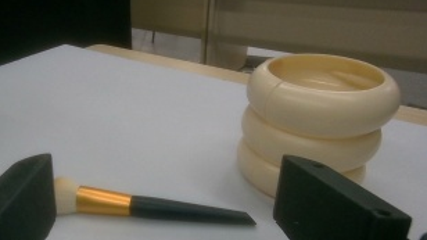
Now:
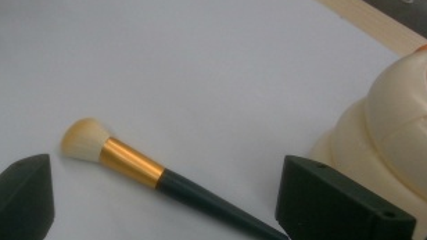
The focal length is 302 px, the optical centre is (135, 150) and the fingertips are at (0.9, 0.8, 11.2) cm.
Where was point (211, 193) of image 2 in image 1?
[175, 201]
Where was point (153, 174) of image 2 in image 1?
[123, 202]
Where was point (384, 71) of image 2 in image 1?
[248, 80]
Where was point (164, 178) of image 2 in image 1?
[133, 202]
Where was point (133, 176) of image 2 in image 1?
[108, 211]
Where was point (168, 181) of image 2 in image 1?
[137, 203]
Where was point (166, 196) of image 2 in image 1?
[140, 218]
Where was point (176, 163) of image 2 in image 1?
[140, 194]
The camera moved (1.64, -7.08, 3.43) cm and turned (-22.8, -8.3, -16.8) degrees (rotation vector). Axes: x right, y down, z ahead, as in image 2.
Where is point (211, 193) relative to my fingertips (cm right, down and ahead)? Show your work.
In image 1: (175, 201)
Lens distortion: small
Corrected for the turn = (175, 201) rotated by (22.8, 8.3, 16.8) degrees = (222, 97)
Disparity in y = 97 - 193 = -96 px
Pixels from centre = 97 - 150 = -53 px
Depth = (focal length × move down - pixels from centre × move ahead) / disparity = (302 × (-7.08) - (-53) × 3.43) / (-96) = (-2138.16 - (-181.79)) / (-96) = -1956.37 / (-96) = 20.4 cm
Right of the camera = (x - centre x) × depth / focal length = (211 - 135) × 20.4 / 302 = 5.1 cm
Down from the camera = (y - centre y) × depth / focal length = (193 - 150) × 20.4 / 302 = 2.9 cm
From the fingertips = (right, down, depth) - fingertips = (5.1, 2.9, 20.4) - (0.9, 0.8, 11.2) = (4.2, 2.1, 9.2) cm
Would closing now pinch that exact spot? no
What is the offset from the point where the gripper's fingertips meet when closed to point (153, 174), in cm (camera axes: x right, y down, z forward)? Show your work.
In image 1: (123, 202)
Lens distortion: small
Corrected for the turn = (123, 202) rotated by (22.8, 8.3, 16.8) degrees = (170, 82)
Disparity in y = 82 - 174 = -92 px
Pixels from centre = 82 - 150 = -68 px
Depth = (focal length × move down - pixels from centre × move ahead) / disparity = (302 × (-7.08) - (-68) × 3.43) / (-92) = (-2138.16 - (-233.24)) / (-92) = -1904.92 / (-92) = 20.7 cm
Right of the camera = (x - centre x) × depth / focal length = (153 - 135) × 20.7 / 302 = 1.2 cm
Down from the camera = (y - centre y) × depth / focal length = (174 - 150) × 20.7 / 302 = 1.6 cm
From the fingertips = (right, down, depth) - fingertips = (1.2, 1.6, 20.7) - (0.9, 0.8, 11.2) = (0.3, 0.8, 9.5) cm
Would closing now pinch that exact spot? no
